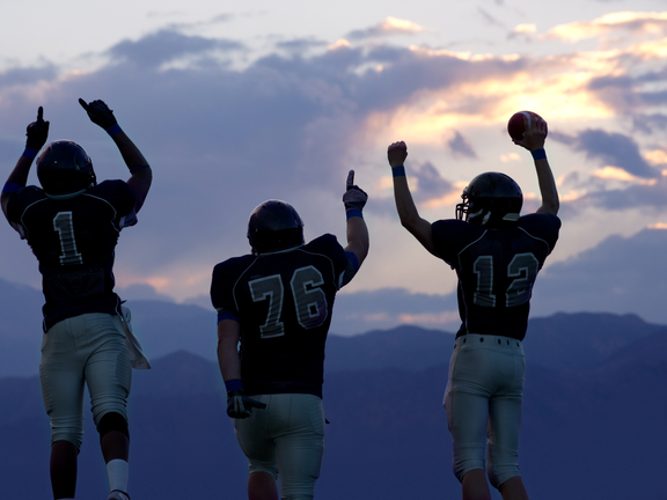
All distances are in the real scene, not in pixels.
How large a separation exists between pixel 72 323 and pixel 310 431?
2512 millimetres

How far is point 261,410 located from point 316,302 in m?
0.89

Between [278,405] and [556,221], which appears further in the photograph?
[556,221]

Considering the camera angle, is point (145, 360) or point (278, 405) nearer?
point (278, 405)

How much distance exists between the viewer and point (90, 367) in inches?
574

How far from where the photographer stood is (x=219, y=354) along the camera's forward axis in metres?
13.6

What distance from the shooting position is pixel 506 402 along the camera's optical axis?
47.9ft

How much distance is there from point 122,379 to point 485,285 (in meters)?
3.00

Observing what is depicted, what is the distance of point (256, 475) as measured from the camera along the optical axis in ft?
45.4

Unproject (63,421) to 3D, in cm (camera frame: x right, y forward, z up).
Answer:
(-213, 1440, -136)

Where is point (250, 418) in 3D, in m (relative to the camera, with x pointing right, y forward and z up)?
(-0.61, 13.38, -1.23)

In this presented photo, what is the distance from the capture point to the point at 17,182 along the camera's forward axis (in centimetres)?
1587

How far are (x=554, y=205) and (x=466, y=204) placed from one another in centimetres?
123

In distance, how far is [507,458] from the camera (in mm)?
14471

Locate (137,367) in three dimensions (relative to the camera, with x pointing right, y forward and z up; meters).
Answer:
(-1.68, 15.60, -1.00)

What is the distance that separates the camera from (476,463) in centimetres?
1400

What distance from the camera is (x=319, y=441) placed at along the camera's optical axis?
1329cm

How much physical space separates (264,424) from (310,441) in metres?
0.38

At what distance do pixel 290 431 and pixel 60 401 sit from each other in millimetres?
2269

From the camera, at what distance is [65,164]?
1496 centimetres

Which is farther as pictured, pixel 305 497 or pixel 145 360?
pixel 145 360
